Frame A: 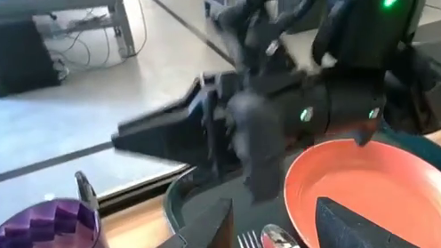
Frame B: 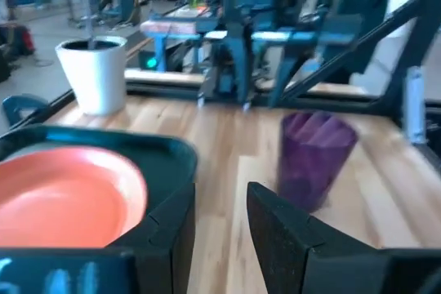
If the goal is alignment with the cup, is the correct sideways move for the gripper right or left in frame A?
left
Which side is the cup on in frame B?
right
